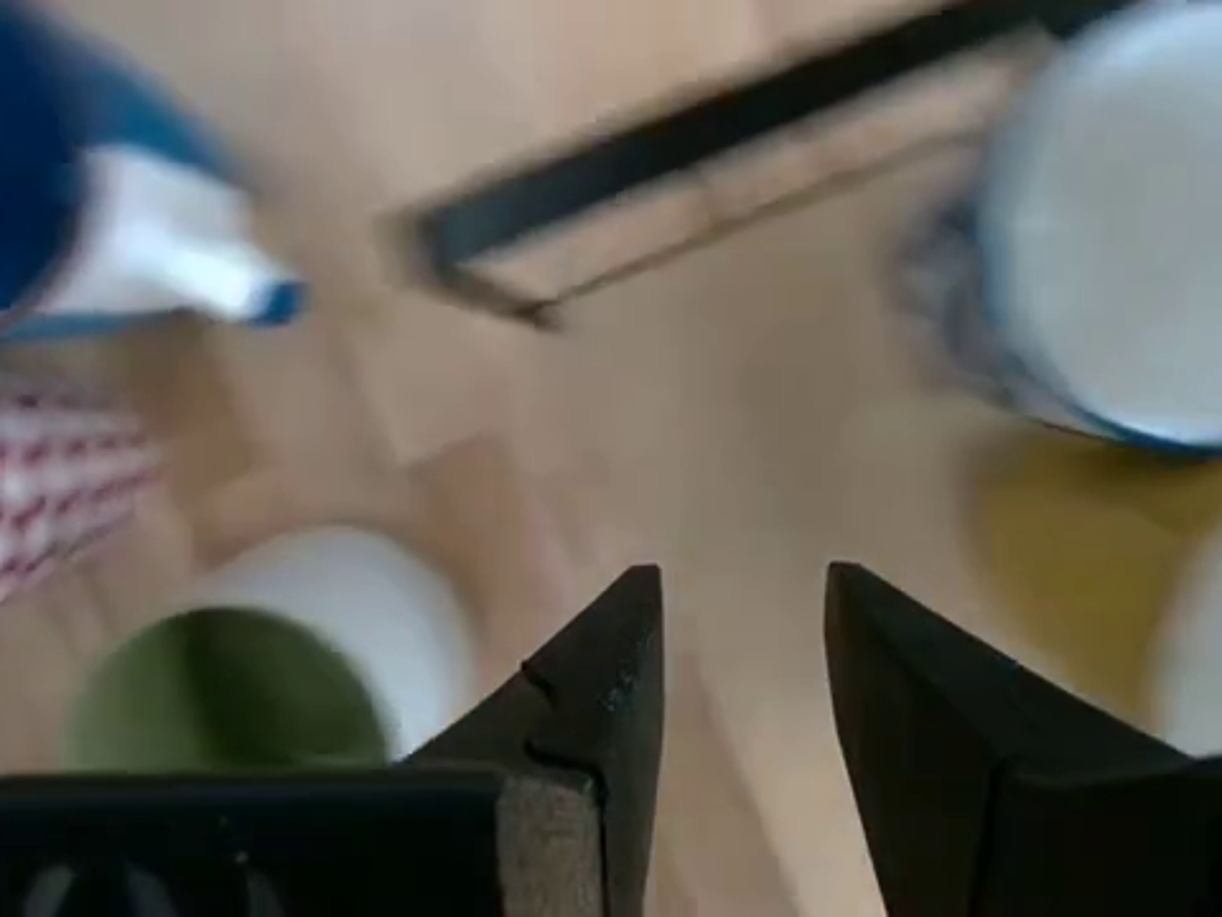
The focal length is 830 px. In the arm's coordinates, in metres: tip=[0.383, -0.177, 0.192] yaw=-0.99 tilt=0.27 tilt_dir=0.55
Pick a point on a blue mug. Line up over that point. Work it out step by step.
Blue mug: at (49, 212)
Spot straight below the gripper: (701, 479)
Error right in the image ≈ -0.209 m
Error up in the image ≈ 0.084 m
Image right, in the arm's axes = (cos(yaw), sin(yaw)) = (cos(-0.99), sin(-0.99)) = (0.549, -0.836)
Image up, in the arm's axes = (-sin(yaw), cos(yaw)) = (0.836, 0.549)
Move = error right × image right + error up × image up = -0.209 × (0.549, -0.836) + 0.084 × (0.836, 0.549) = (-0.045, 0.221) m
Goal = tip + move = (0.383, -0.177) + (-0.045, 0.221) = (0.338, 0.044) m
Length of the move = √((-0.045)² + 0.221²) = 0.226 m
Lined up before moving (within 0.02 m)? 0.226 ≥ 0.02, so no
